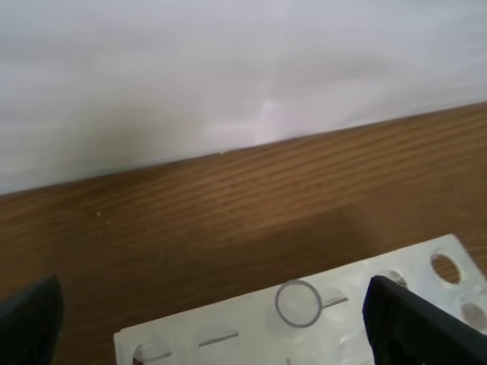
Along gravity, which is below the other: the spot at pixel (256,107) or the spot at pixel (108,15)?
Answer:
The spot at pixel (256,107)
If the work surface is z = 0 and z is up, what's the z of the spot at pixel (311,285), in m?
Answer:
0.090 m
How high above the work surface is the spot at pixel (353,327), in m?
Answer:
0.088 m
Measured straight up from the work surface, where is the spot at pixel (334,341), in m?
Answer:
0.088 m
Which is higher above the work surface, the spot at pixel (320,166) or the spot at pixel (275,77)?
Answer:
The spot at pixel (275,77)
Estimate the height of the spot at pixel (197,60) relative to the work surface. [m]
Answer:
0.104 m
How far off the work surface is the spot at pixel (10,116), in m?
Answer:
0.084 m
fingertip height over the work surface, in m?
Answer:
0.165 m
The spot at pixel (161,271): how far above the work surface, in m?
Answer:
0.000 m
